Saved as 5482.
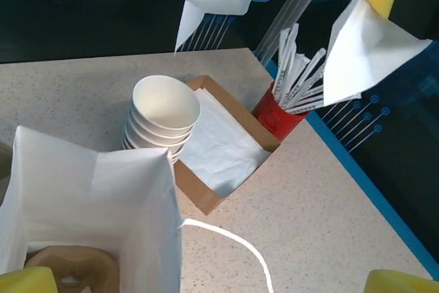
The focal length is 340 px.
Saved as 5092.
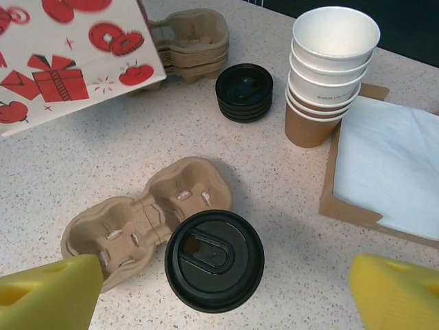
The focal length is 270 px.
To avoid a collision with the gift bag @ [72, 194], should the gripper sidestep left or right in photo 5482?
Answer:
right
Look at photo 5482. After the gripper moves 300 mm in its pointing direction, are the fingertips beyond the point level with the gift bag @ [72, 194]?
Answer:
Yes
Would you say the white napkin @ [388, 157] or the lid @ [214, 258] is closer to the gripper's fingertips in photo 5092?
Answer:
lid
